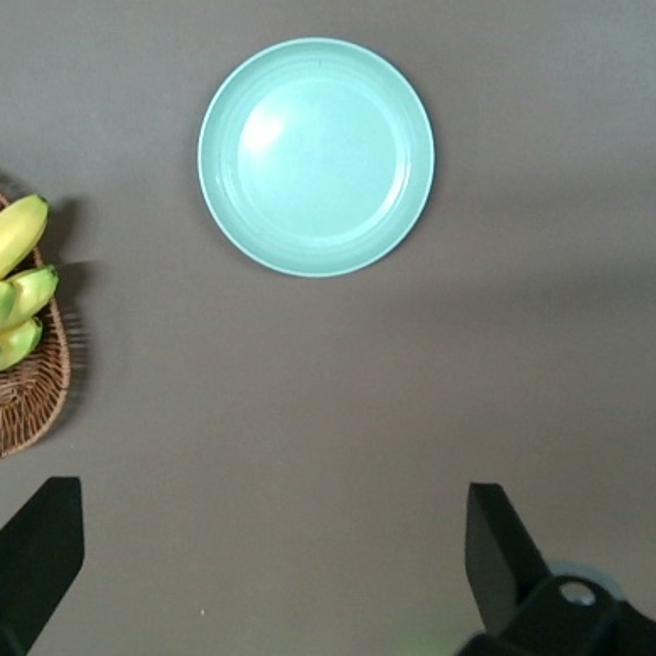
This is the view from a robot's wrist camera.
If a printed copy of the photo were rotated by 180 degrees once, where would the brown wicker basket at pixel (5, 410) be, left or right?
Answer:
right
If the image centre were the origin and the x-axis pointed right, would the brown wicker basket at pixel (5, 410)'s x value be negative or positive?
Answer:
negative
